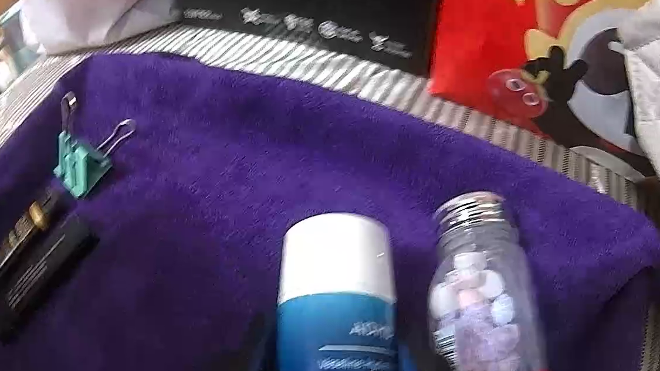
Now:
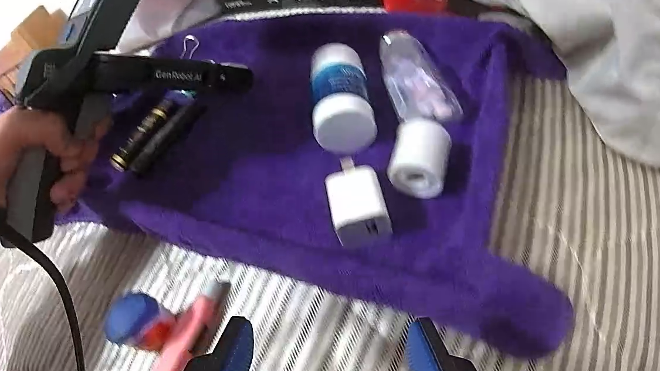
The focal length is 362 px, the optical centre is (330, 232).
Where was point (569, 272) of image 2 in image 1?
out of view
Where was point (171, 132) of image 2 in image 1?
[44, 274]
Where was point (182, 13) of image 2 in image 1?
[125, 13]
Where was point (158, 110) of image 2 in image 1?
[36, 211]
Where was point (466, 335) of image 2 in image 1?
out of view
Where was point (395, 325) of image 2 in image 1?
out of view
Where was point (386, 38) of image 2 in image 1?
[456, 209]
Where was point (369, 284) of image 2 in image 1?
out of view
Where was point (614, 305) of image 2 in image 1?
out of view
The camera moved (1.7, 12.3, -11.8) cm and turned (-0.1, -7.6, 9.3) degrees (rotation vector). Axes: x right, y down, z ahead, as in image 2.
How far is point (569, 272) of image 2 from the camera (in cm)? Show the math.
In image 1: out of view, so can't triangulate
Estimated depth ≈ 15.6 cm
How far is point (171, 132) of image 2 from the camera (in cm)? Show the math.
In image 1: (44, 274)
Lens distortion: too large to triangulate
Estimated depth ≈ 26.5 cm
